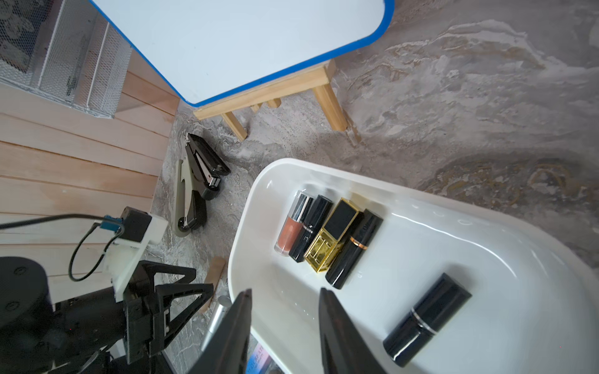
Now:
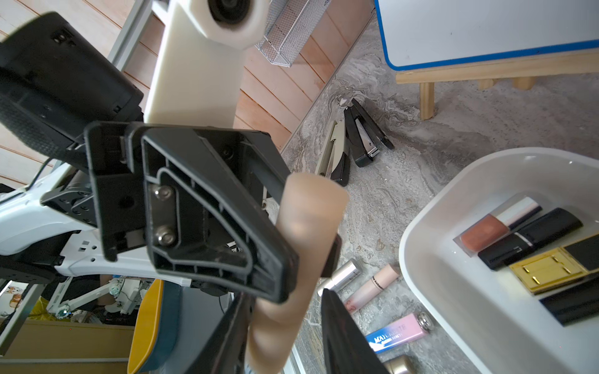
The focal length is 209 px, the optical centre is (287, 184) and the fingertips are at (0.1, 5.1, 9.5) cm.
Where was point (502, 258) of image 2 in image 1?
[300, 250]
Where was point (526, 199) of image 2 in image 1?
[301, 195]
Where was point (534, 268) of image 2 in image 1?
[315, 250]
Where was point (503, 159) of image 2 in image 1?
[270, 172]
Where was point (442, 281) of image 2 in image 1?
[281, 284]
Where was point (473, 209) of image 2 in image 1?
[282, 212]
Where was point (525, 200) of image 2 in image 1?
[301, 196]
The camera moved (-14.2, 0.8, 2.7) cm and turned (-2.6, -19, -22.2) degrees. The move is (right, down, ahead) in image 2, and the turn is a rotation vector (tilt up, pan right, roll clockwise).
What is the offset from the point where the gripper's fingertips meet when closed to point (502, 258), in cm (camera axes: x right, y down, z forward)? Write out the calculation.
Same point in image 1: (300, 250)
Lens distortion: small
Corrected for the turn = (300, 250) rotated by (2.6, 19, 22.2) degrees = (345, 257)
Parallax in x = 345 - 502 = -157 px
Pixels from centre = 345 - 287 = 58 px
Depth = (focal length * move right - pixels from centre * move ahead) / parallax = (209 * (-14.2) - 58 * 2.7) / (-157) = (-2967.8 - 156.6) / (-157) = -3124.4 / (-157) = 19.9 cm
Right of the camera: about 20.5 cm
Down from the camera: about 6.6 cm
Offset = (right, down, depth) - fingertips = (20.5, 6.6, 19.9) - (0.1, 5.1, 9.5) = (20.4, 1.5, 10.4) cm
Between the fingers? no
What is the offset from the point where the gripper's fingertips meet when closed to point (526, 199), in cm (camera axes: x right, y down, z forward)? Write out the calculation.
Same point in image 1: (301, 195)
Lens distortion: small
Corrected for the turn = (301, 195) rotated by (2.6, 19, 22.2) degrees = (369, 205)
Parallax in x = 369 - 526 = -157 px
Pixels from centre = 369 - 287 = 82 px
Depth = (focal length * move right - pixels from centre * move ahead) / parallax = (209 * (-14.2) - 82 * 2.7) / (-157) = (-2967.8 - 221.4) / (-157) = -3189.2 / (-157) = 20.3 cm
Right of the camera = (x - centre x) * depth / focal length = (526 - 287) * 20.3 / 209 = 23.2 cm
Down from the camera = (y - centre y) * depth / focal length = (199 - 184) * 20.3 / 209 = 1.5 cm
Offset = (right, down, depth) - fingertips = (23.2, 1.5, 20.3) - (0.1, 5.1, 9.5) = (23.1, -3.6, 10.8) cm
Between the fingers? no
